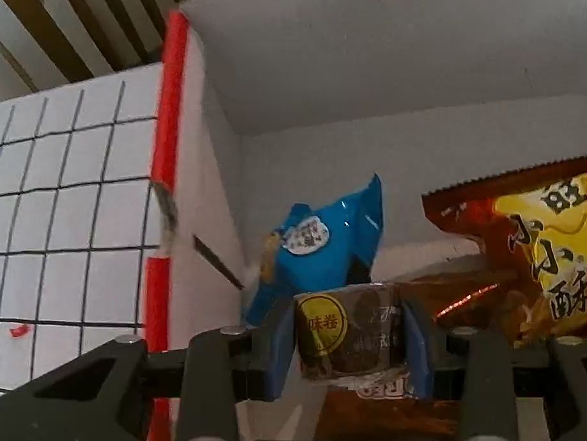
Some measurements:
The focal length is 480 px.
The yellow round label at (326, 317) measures 1.2 cm across.
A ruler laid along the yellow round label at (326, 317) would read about 1.7 cm.
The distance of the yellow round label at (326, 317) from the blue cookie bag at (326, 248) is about 6.3 cm.
